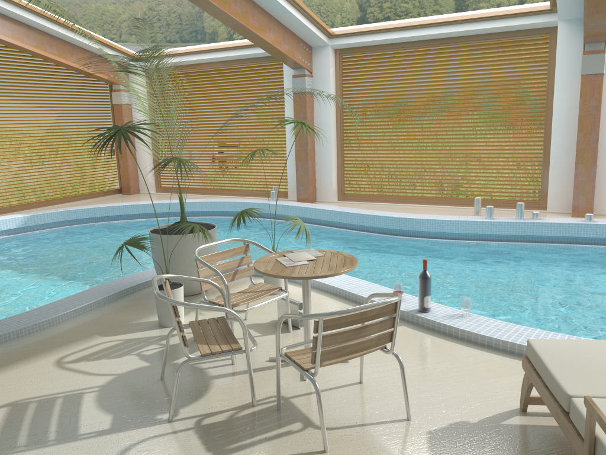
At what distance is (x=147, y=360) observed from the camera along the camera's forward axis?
148 inches

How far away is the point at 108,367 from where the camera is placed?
145 inches

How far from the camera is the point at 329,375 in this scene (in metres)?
3.46

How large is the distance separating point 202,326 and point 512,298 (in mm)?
3571

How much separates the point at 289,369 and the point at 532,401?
4.97ft

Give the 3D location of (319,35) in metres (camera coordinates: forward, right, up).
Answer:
(9.68, 0.30, 3.54)

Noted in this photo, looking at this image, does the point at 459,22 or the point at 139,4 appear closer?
the point at 459,22

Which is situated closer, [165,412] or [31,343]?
[165,412]

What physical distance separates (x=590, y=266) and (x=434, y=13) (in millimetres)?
12425

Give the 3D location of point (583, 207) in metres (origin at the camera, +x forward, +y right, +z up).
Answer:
(8.29, 4.42, 0.32)

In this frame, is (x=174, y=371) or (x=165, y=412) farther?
(x=174, y=371)

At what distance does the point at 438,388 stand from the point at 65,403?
2.29 meters

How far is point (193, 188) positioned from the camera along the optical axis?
1275cm

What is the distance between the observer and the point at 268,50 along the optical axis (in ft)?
30.4

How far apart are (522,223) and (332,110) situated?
4.35 metres

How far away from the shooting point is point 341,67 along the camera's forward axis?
33.9 ft

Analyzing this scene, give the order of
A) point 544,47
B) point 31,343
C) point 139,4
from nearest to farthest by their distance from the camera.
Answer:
point 31,343
point 544,47
point 139,4

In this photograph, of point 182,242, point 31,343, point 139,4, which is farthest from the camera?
point 139,4

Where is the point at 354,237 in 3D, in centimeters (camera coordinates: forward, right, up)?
(862, 85, -17)

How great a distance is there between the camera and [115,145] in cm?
1313

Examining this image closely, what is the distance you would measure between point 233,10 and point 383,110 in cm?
365

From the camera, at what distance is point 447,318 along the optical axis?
4.15 metres

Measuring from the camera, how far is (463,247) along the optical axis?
7.72m
